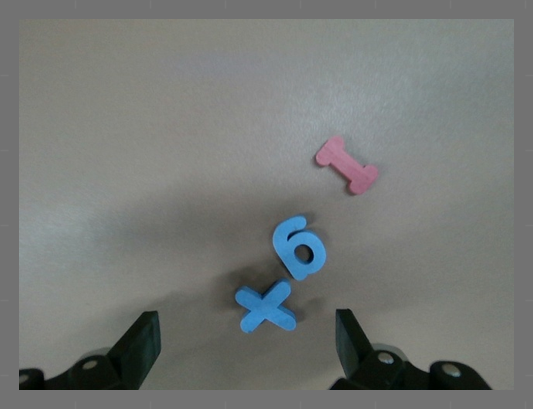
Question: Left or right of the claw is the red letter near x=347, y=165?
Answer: right

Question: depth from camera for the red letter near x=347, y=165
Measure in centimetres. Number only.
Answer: 15.6

